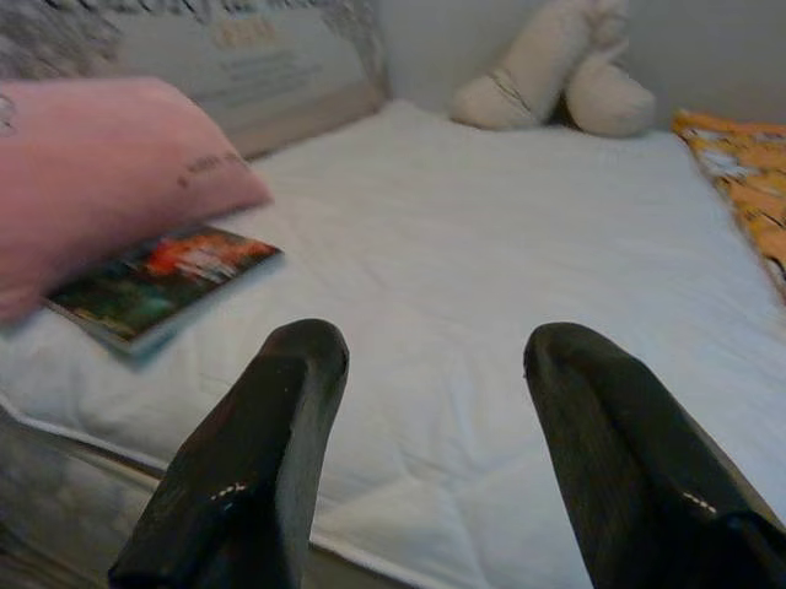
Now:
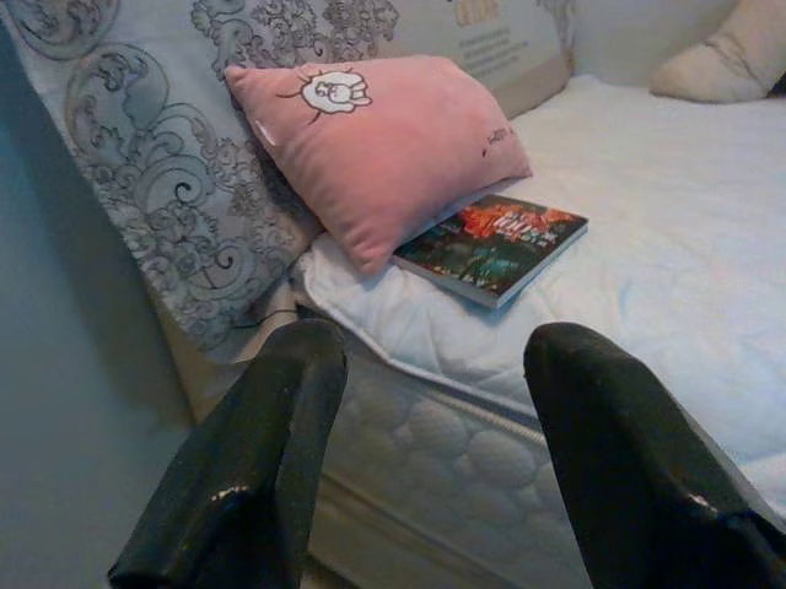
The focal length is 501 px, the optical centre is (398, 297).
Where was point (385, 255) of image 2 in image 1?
[26, 300]
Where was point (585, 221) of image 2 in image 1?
[277, 252]
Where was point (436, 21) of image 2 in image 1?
[183, 44]
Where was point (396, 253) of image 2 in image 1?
[49, 297]
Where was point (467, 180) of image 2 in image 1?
[160, 213]
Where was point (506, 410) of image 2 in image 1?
[140, 464]
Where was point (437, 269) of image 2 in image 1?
[81, 313]
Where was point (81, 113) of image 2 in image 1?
out of view
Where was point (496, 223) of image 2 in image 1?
[184, 258]
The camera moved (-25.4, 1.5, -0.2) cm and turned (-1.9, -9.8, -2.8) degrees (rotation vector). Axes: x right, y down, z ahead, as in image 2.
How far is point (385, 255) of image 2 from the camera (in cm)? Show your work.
Same point in image 1: (26, 300)
Lens distortion: small
Without the rotation = (26, 300) rotated by (1.9, 9.8, 2.8) degrees = (145, 269)
Shift in x = 145 - 385 = -240 px
Pixels from centre = 145 - 398 = -253 px
Depth = (focal length * move right - pixels from centre * move ahead) / shift = (501 * (-25.4) - (-253) * (-0.2)) / (-240) = (-12725.4 - 50.6) / (-240) = -12776 / (-240) = 53.2 cm
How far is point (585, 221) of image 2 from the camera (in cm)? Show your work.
Same point in image 1: (277, 252)
Lens distortion: small
Without the rotation = (277, 252) rotated by (1.9, 9.8, 2.8) degrees = (367, 233)
Shift in x = 367 - 585 = -218 px
Pixels from centre = 367 - 398 = -31 px
Depth = (focal length * move right - pixels from centre * move ahead) / shift = (501 * (-25.4) - (-31) * (-0.2)) / (-218) = (-12725.4 - 6.2) / (-218) = -12731.6 / (-218) = 58.4 cm
